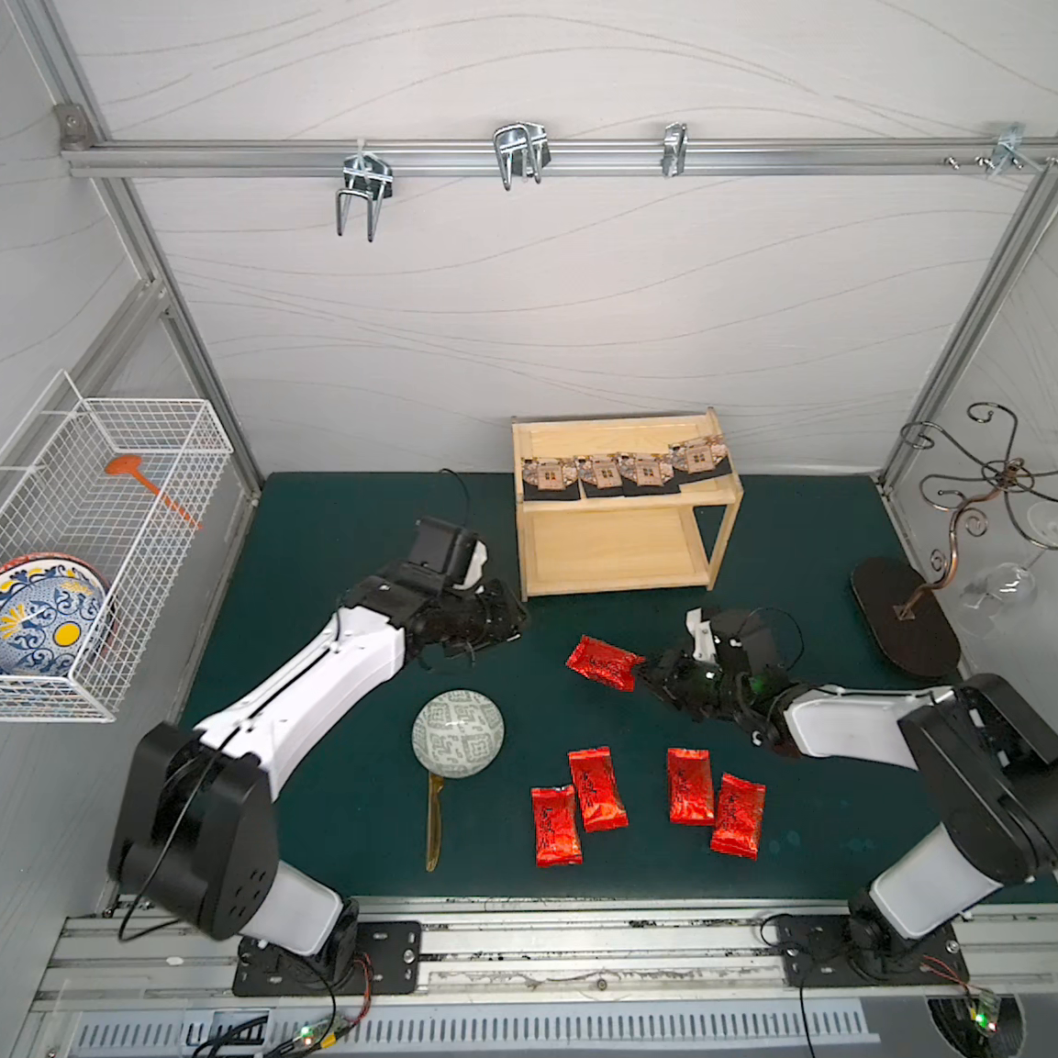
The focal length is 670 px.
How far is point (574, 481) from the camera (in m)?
0.94
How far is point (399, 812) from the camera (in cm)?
85.5
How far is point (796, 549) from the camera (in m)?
1.12
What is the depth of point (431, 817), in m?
0.86
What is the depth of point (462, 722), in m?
0.92
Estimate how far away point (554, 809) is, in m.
0.83
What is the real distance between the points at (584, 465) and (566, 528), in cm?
21.2
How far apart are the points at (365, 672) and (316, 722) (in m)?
0.06
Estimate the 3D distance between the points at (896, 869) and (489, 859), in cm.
44.1
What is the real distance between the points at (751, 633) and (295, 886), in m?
0.50
